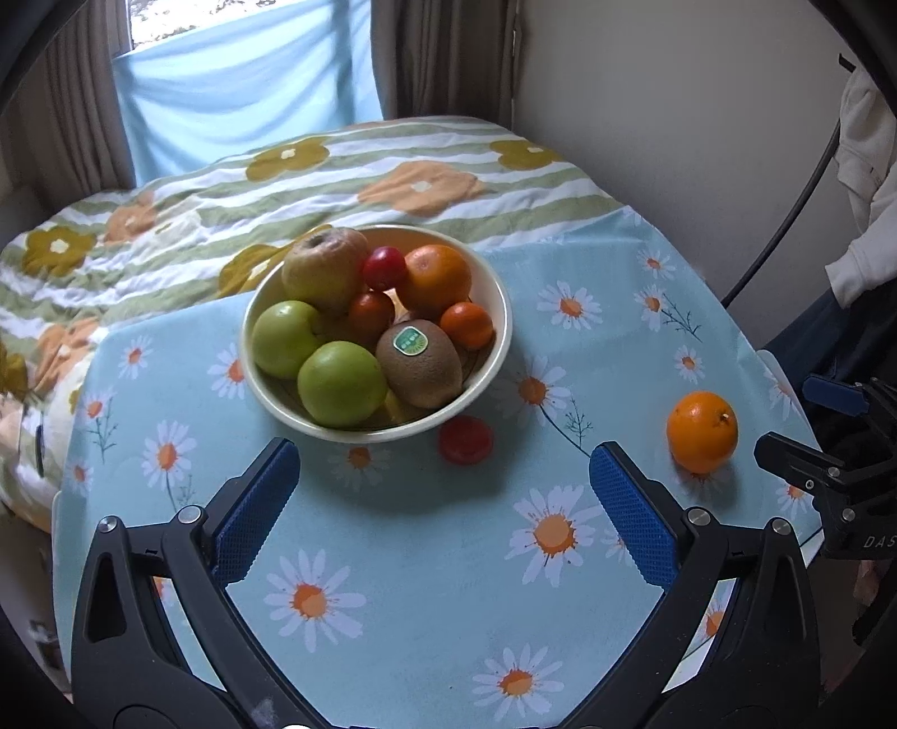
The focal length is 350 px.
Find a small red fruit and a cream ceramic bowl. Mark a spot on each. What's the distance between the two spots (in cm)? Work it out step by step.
Small red fruit: pixel (384, 269), depth ≈ 22.8 cm
Cream ceramic bowl: pixel (278, 396), depth ≈ 20.7 cm
Gap in the image plane ≈ 10.9 cm
Depth gap = 22.8 - 20.7 = 2.1 cm
Total distance = √(gap in the image plane² + depth gap²) = √(10.9² + 2.1²) = 11.1 cm
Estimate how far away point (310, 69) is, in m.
0.979
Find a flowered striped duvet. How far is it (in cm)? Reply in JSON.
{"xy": [235, 239], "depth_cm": 64.4}
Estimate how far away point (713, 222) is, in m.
0.618
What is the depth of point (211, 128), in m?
0.962
